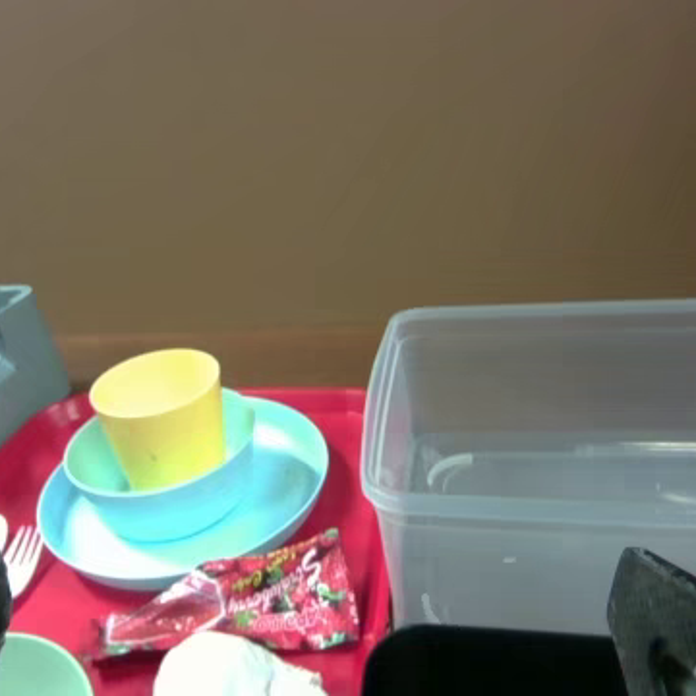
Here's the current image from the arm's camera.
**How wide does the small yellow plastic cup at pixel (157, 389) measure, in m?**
roughly 0.063 meters

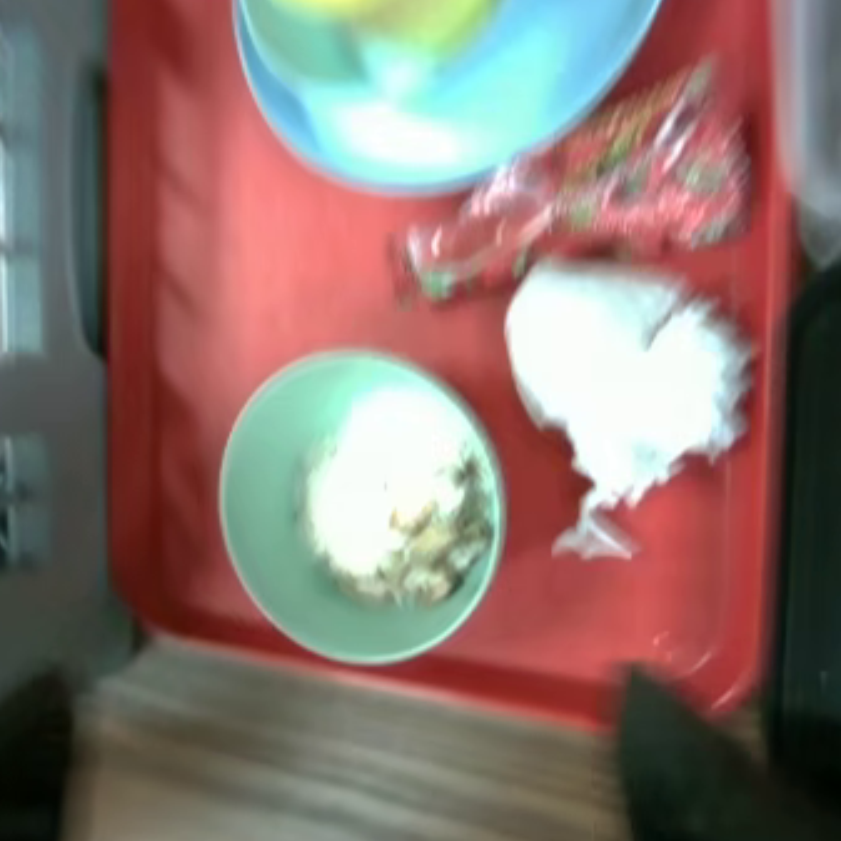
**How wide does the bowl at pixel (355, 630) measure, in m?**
roughly 0.126 meters

